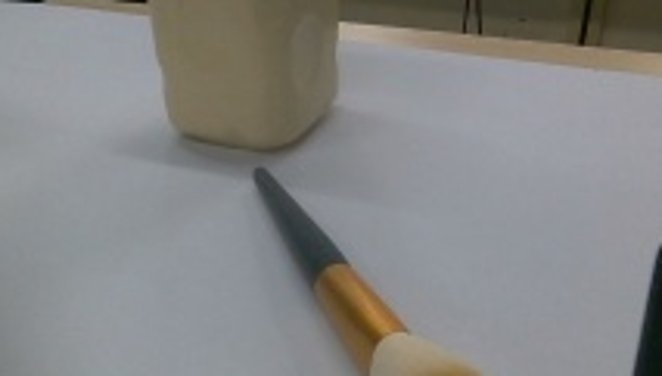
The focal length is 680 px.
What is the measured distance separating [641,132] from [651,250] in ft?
0.35

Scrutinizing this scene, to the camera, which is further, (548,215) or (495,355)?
(548,215)

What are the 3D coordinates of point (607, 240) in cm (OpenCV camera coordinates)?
(11.0, 2.2, 28.7)

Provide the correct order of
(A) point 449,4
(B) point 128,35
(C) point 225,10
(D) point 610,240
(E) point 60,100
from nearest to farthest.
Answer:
1. (D) point 610,240
2. (C) point 225,10
3. (E) point 60,100
4. (B) point 128,35
5. (A) point 449,4

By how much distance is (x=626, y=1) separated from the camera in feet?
4.75

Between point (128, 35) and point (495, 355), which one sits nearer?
point (495, 355)

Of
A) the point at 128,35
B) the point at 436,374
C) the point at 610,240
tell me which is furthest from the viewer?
the point at 128,35

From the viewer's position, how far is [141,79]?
46.0 centimetres

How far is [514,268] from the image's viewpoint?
27.2 centimetres

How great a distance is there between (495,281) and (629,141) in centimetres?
14.1

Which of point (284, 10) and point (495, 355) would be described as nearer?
point (495, 355)

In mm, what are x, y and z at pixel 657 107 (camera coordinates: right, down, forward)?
(176, -44, 396)

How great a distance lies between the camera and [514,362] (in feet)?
0.75

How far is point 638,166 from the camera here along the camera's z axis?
0.34 metres

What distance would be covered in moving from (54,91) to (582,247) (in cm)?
34.6

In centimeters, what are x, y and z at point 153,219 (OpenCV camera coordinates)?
(-8.3, 1.4, 30.7)

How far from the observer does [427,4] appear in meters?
1.59

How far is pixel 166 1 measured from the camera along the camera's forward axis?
330 mm

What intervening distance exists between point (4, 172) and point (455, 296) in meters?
0.25

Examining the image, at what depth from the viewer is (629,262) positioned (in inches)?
10.83

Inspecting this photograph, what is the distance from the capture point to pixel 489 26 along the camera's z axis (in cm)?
156.0

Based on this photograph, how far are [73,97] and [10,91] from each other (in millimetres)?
55

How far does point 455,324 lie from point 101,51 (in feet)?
1.26
